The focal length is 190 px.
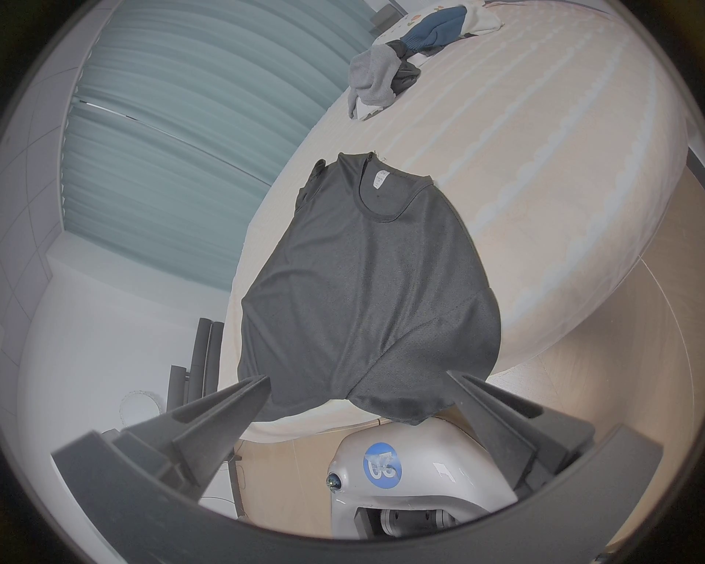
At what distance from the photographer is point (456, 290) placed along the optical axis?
142 millimetres

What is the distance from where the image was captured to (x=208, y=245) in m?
1.80

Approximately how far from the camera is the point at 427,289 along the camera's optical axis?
0.531 feet

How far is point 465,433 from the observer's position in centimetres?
24.6

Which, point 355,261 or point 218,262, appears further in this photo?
point 218,262

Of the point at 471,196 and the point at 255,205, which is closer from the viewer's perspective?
the point at 471,196

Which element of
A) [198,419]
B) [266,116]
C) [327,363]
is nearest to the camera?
[198,419]

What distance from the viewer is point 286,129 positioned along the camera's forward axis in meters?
1.17

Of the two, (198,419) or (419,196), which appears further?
(419,196)

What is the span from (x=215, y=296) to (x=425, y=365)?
2.85 metres

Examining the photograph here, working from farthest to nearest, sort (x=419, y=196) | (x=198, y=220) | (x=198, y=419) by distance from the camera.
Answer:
(x=198, y=220) → (x=419, y=196) → (x=198, y=419)

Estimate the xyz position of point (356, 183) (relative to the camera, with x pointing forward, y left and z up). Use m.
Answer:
(0.309, -0.007, 0.172)

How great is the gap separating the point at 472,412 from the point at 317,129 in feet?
4.12

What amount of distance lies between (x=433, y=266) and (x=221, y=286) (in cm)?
287.9

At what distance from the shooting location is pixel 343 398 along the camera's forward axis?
19.4cm

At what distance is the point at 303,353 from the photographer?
0.27m

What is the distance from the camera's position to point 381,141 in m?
0.31

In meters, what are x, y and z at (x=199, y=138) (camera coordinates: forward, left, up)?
(1.010, 1.200, 1.128)

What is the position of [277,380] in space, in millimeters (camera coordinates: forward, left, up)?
(303, 133, -175)

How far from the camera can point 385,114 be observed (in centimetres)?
33.9

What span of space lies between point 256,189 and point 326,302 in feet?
5.60

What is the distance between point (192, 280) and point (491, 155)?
9.738ft

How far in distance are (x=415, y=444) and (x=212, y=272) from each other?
268.9 centimetres
